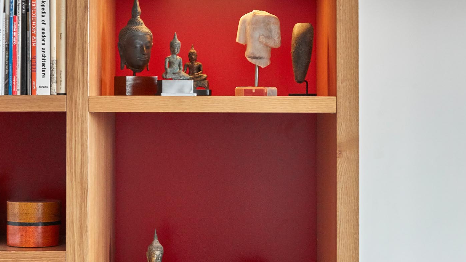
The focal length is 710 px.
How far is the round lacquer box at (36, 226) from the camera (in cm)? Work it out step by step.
Opposite edges: (7, 223), (60, 223)
Physical size ≈ 14.5 cm
Size in pixels = 60 - 7 = 53 px
Distance from the camera = focal length * physical size / size in pixels = 710 * 14.5 / 53 = 194.2 cm
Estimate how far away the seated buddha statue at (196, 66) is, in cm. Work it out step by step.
Opposite edges: (191, 47), (208, 89)
Physical size ≈ 13.1 cm
Size in pixels = sqrt((208 - 191)^2 + (89 - 47)^2) = 45 px
Distance from the camera = focal length * physical size / size in pixels = 710 * 13.1 / 45 = 206.7 cm
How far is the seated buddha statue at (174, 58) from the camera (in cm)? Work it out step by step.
Opposite edges: (175, 32), (190, 79)
Physical size ≈ 13.4 cm
Size in pixels = sqrt((190 - 175)^2 + (79 - 32)^2) = 49 px
Distance from the camera = focal length * physical size / size in pixels = 710 * 13.4 / 49 = 194.2 cm
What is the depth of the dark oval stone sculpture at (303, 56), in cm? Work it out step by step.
Opposite edges: (304, 22), (298, 83)
Physical size ≈ 17.6 cm
Size in pixels = sqrt((304 - 298)^2 + (83 - 22)^2) = 61 px
Distance from the camera = focal length * physical size / size in pixels = 710 * 17.6 / 61 = 204.9 cm
